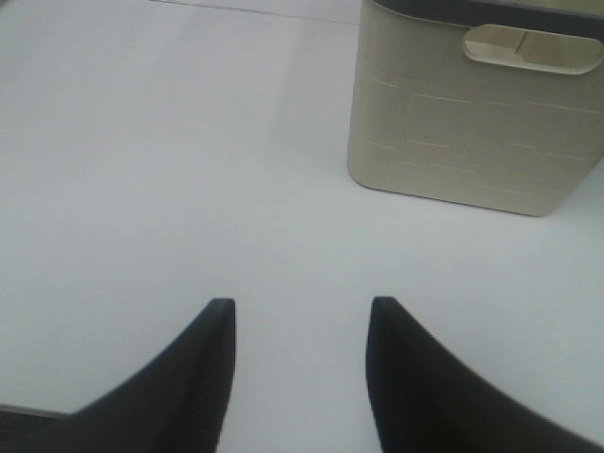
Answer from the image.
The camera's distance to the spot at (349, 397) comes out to 35.5cm.
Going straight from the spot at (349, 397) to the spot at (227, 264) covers 15.3cm.
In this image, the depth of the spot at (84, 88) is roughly 57.2cm.
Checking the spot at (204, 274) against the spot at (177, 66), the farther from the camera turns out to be the spot at (177, 66).
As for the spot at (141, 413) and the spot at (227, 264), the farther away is the spot at (227, 264).
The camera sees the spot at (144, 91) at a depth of 57.4cm.
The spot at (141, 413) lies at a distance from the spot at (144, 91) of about 56.0cm.
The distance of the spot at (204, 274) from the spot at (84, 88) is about 31.0cm.
